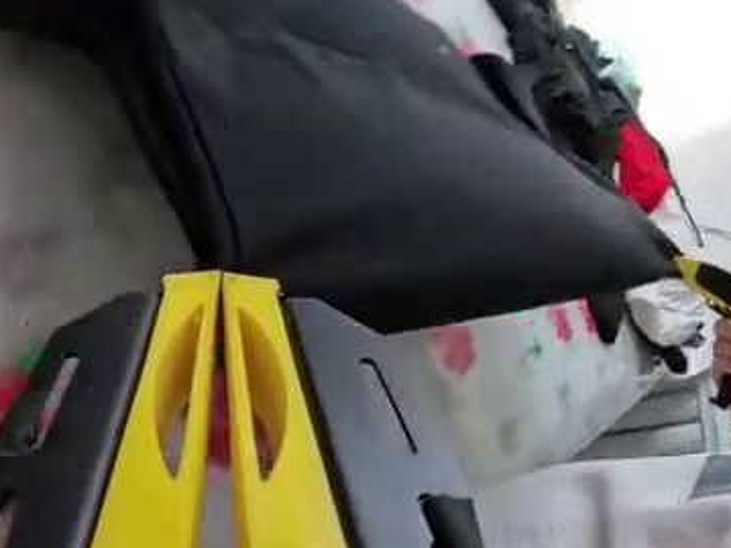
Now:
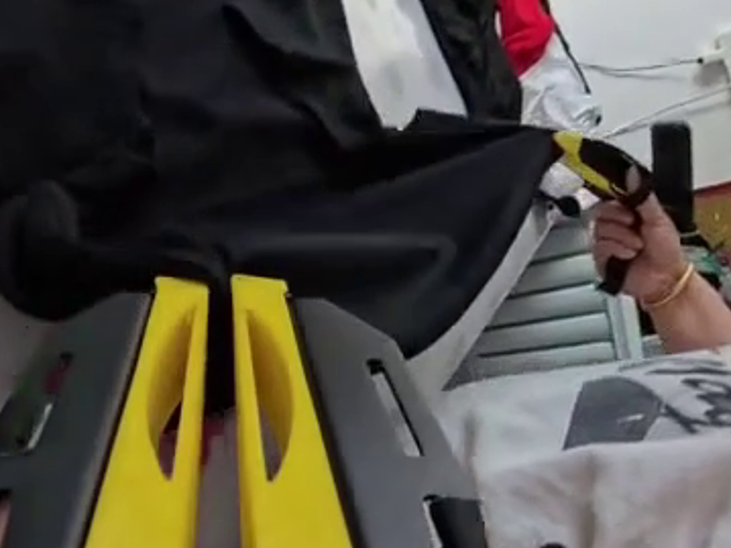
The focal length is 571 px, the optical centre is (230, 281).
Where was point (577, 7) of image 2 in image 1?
[698, 171]
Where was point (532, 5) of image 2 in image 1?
[651, 158]
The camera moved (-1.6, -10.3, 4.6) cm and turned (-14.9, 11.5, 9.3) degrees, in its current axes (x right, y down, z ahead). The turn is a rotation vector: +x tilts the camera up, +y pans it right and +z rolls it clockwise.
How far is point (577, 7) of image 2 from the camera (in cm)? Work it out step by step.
Match in image 1: (698, 171)
Lens distortion: too large to triangulate
Estimated depth ≈ 180.1 cm
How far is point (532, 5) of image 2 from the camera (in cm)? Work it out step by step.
Match in image 1: (651, 158)
Lens distortion: too large to triangulate
Estimated depth ≈ 120.7 cm
